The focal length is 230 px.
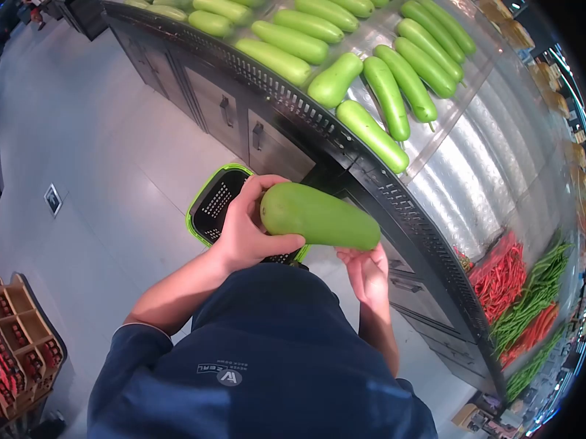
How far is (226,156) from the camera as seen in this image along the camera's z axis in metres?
1.481

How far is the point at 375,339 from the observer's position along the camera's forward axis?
1.258 ft

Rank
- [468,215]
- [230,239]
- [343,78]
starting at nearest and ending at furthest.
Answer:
[230,239]
[343,78]
[468,215]

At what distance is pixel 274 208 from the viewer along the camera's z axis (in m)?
0.243

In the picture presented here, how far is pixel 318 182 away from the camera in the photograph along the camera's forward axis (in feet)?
2.750

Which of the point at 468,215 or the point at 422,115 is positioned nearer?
the point at 422,115

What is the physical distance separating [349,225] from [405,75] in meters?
0.445

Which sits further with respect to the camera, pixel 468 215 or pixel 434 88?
pixel 468 215

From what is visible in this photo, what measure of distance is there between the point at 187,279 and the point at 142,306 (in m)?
0.103

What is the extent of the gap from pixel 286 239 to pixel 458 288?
0.736 m

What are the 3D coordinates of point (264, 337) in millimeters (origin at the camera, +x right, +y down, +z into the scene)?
(-30, 137, 234)

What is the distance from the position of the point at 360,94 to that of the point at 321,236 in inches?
17.88

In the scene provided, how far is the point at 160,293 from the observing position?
10.75 inches

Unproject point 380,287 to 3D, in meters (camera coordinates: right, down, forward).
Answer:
(0.152, 0.114, 0.352)

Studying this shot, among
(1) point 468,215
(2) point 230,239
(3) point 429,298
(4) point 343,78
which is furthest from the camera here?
(3) point 429,298

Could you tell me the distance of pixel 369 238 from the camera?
32.9 cm

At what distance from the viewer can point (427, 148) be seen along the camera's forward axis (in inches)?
19.70

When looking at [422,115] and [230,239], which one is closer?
[230,239]

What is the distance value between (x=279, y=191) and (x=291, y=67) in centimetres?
38.5

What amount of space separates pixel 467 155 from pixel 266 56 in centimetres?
63.0

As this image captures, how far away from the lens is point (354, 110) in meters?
0.467

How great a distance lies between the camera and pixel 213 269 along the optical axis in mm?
267

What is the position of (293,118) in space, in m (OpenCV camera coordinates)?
(0.005, -0.288, 0.592)
